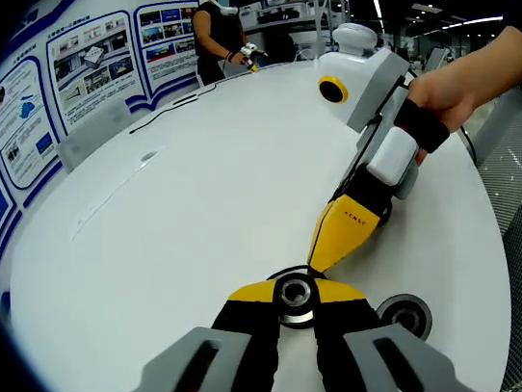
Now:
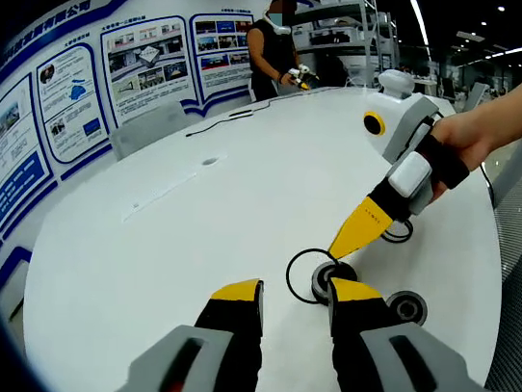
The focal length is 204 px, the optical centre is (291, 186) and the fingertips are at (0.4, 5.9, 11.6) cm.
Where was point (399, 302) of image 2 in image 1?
[394, 311]
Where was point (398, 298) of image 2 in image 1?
[392, 305]
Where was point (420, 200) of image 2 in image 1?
[406, 184]
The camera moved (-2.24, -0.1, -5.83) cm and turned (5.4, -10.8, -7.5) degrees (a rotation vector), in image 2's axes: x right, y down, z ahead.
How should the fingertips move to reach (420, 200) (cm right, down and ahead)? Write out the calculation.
Match in image 1: (406, 184)
Lens distortion: too large to triangulate
Depth by eye ≈ 13.9 cm
Right of the camera ≈ 10.3 cm
Down from the camera ≈ 1.2 cm
From the fingertips = (right, down, depth) - fingertips = (10.3, 1.2, 13.9) - (0.4, 5.9, 11.6) = (9.9, -4.7, 2.3) cm
Between the fingers? no
